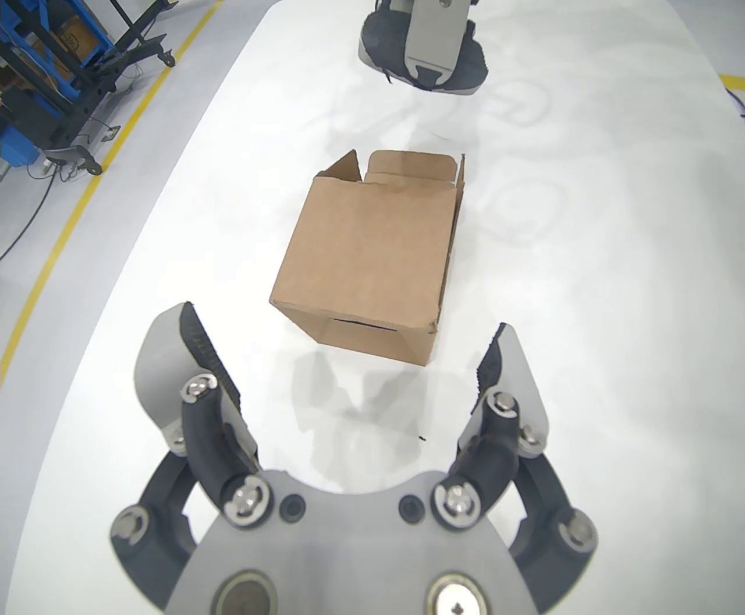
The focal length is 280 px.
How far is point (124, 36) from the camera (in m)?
2.01
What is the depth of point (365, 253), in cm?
12.9
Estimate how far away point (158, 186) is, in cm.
129.7
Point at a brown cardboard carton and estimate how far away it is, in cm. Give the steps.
Pixel: (373, 257)
Edges: (293, 233), (449, 263)
Size in the image = √((449 - 293)² + (263 - 233)²) = 159 px
True size ≈ 7.8 cm
Distance = focal length × true size / size in the image = 280 × 7.8 / 159 = 13.7 cm
